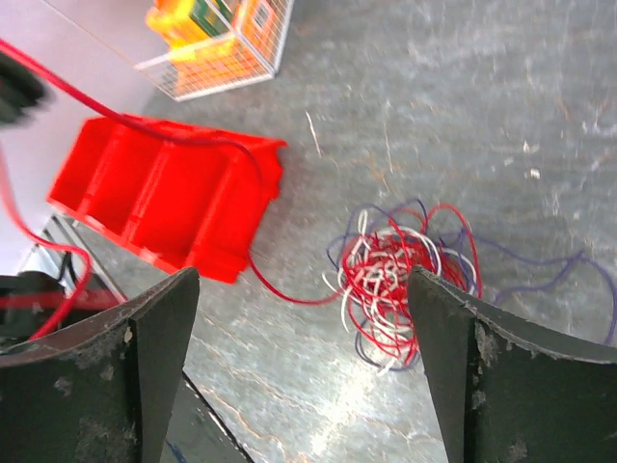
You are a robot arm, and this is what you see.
Q1. Report the depth value at pixel (490, 21). Report lengths in inches.
A1. 14.3

Q2. Could you estimate how far pixel (504, 262) is from the camera, in inches?
A2. 11.6

Q3. which of pixel (608, 199) and pixel (363, 202) does the camera see from farther away
A3. pixel (363, 202)

